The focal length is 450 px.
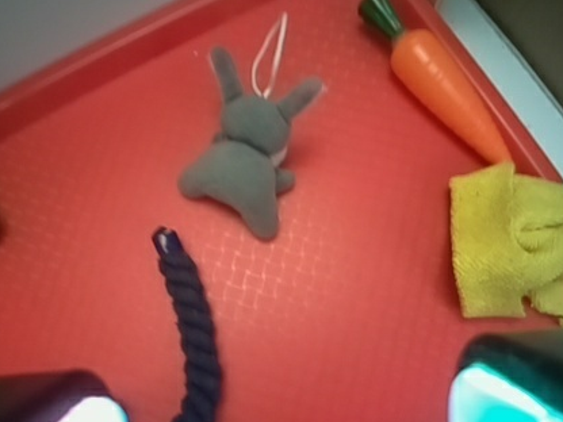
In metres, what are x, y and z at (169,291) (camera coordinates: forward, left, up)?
(0.220, 0.055, -0.040)

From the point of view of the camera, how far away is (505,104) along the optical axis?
233mm

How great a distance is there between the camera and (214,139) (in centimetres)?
23.7

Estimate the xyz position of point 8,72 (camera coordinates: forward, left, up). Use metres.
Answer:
(0.253, 0.154, 0.079)

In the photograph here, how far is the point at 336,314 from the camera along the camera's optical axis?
0.23 m

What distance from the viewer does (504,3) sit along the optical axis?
0.863 feet

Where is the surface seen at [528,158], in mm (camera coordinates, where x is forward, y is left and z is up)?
(224, -127, 27)

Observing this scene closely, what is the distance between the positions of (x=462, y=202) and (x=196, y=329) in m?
0.15

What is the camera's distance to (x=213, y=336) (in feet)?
0.71

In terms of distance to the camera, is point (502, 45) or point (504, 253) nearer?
point (504, 253)

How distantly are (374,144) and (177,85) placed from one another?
118 millimetres

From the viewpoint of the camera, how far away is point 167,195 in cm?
24.5

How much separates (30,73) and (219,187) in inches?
5.42

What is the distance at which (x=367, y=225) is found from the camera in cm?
23.9

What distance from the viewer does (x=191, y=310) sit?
21.7 cm

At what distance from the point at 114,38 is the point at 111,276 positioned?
0.14 m

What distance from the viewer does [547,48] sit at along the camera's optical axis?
0.821 feet

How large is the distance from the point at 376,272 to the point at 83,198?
164 mm

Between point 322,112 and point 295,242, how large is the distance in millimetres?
77
